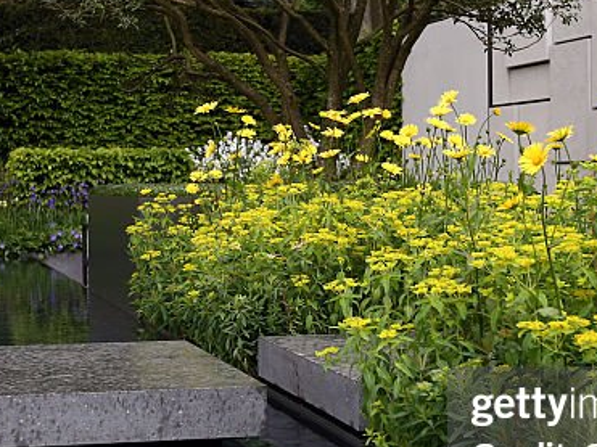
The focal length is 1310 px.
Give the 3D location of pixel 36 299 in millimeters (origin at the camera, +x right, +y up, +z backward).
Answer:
(-2088, -609, -10388)

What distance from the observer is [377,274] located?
17.4 feet

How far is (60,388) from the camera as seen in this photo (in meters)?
4.72

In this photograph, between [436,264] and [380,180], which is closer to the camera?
[436,264]

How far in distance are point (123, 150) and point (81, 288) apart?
601cm

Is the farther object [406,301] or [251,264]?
[251,264]

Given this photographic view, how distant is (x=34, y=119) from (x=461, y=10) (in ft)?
31.1

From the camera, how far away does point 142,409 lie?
4.68 metres

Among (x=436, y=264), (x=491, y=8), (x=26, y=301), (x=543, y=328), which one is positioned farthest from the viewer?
(x=491, y=8)

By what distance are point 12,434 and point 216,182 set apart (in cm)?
476

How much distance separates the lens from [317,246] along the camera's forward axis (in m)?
6.15

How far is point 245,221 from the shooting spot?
6.62 m

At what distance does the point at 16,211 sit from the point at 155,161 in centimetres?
223

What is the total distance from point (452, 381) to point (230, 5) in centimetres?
914

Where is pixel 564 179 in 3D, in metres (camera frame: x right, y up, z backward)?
(1.04, 0.17, -5.14)

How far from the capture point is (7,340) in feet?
25.4

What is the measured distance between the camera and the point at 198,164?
9.33 m

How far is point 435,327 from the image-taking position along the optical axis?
171 inches

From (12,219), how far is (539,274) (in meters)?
12.2

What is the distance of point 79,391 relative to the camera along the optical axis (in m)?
4.67

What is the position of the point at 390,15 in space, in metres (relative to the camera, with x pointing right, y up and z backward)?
(0.84, 1.90, -12.06)

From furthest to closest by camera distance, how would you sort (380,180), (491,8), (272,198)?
1. (491,8)
2. (380,180)
3. (272,198)

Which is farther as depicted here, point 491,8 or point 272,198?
point 491,8
